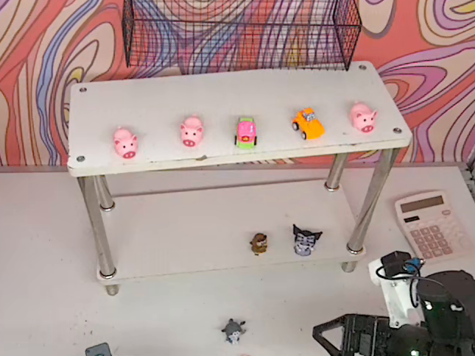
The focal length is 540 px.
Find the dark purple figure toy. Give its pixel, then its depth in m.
(305, 240), 0.959 m
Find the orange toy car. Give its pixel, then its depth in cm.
(304, 123), 77.7 cm
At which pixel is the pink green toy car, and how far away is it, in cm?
(245, 137), 74.9 cm
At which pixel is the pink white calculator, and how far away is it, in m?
(431, 226), 1.104 m
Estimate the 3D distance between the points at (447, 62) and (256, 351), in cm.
68.0
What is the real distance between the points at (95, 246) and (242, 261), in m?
0.271
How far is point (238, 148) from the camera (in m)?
0.768
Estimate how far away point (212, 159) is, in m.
0.758
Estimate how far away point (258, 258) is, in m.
1.005
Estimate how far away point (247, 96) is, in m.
0.851
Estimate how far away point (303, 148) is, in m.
0.776
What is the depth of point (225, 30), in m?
1.023
